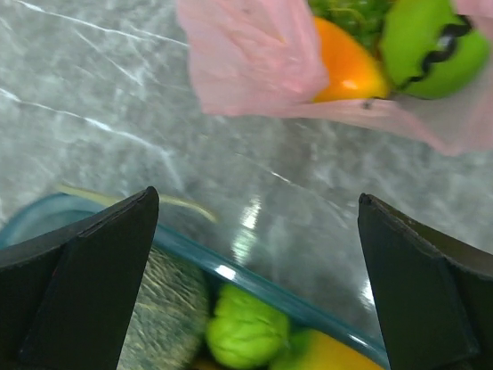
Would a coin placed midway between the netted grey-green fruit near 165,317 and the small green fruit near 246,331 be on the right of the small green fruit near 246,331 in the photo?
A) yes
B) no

B

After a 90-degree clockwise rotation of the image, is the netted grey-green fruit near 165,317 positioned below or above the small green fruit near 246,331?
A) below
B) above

B

